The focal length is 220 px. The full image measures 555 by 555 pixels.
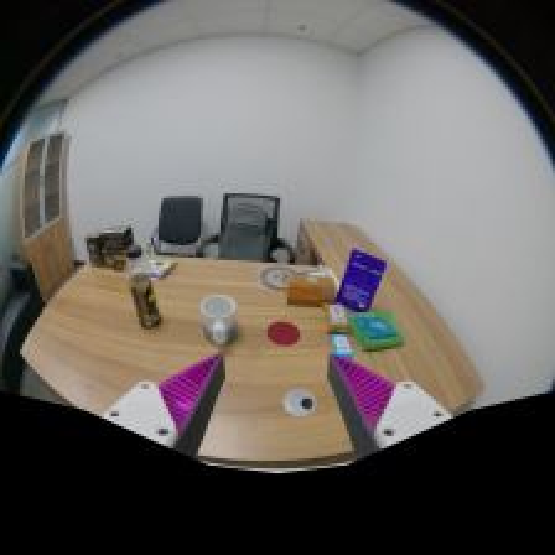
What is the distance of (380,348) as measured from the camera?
0.548 meters

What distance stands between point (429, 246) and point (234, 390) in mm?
1012

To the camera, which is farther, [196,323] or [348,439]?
[196,323]

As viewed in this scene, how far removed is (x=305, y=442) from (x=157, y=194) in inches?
82.97

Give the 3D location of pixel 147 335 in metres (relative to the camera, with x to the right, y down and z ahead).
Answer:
(-0.354, 0.160, 0.489)

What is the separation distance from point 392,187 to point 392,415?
4.571 feet

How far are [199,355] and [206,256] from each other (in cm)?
168.5

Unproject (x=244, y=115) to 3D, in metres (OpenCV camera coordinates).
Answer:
(-0.293, -1.354, 1.426)

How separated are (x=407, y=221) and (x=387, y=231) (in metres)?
0.203

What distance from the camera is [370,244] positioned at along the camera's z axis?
4.384 ft

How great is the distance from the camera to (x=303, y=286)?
2.156 feet

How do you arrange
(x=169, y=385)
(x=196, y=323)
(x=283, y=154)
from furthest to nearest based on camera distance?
1. (x=283, y=154)
2. (x=196, y=323)
3. (x=169, y=385)

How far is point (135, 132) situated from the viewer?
1.323 m

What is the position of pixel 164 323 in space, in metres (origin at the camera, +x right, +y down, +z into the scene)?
(-0.323, 0.133, 0.542)

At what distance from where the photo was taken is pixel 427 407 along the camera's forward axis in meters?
0.063

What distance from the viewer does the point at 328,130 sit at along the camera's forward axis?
153.9 centimetres

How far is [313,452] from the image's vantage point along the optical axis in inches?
11.80

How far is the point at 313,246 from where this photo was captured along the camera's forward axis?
120.5 cm

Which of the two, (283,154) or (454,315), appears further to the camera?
(283,154)

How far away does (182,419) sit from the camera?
72 millimetres

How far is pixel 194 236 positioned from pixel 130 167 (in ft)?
3.469

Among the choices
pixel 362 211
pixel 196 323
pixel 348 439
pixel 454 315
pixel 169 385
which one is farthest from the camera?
pixel 362 211

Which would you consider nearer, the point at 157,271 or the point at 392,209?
the point at 157,271
